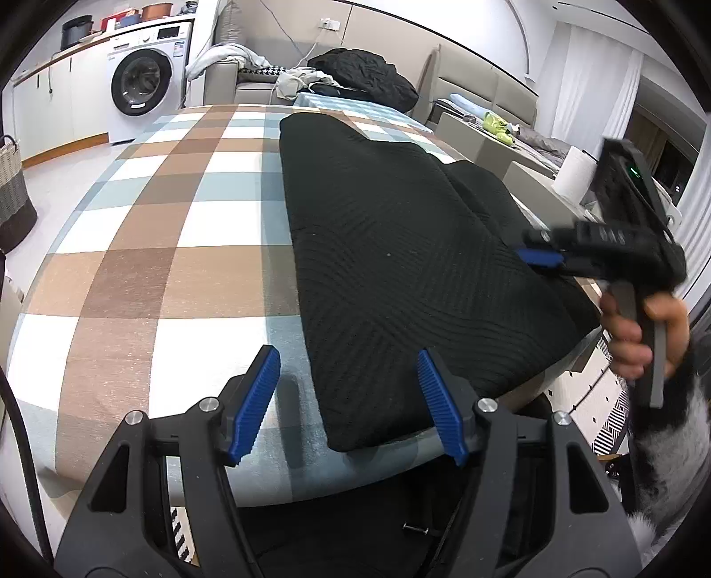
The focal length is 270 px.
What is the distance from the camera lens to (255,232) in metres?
0.218

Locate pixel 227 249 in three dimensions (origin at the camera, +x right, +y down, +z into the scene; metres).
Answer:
(-0.095, -0.024, 0.197)

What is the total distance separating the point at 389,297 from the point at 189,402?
0.421 ft

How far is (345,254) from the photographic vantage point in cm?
17.7

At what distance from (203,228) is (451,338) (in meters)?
0.208

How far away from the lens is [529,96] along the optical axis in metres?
2.491

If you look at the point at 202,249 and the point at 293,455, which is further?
the point at 202,249

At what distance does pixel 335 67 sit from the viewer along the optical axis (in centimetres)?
138.0

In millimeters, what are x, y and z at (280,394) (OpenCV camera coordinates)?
(-36, 60, 132)

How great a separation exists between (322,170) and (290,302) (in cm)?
13.5

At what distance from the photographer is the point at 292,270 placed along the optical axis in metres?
0.199

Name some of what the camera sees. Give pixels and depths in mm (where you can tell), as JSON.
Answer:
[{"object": "woven basket", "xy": [11, 191]}, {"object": "washing machine", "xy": [142, 85]}, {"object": "checked tablecloth", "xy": [156, 267], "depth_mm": 165}, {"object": "black ribbed knit garment", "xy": [400, 267], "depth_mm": 180}]

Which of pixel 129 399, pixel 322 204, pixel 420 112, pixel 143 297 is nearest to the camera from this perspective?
pixel 129 399

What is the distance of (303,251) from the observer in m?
0.173

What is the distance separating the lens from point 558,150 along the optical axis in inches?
78.94

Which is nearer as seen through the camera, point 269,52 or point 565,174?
point 565,174

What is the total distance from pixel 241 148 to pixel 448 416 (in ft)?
1.316

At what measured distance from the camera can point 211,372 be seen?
128 mm
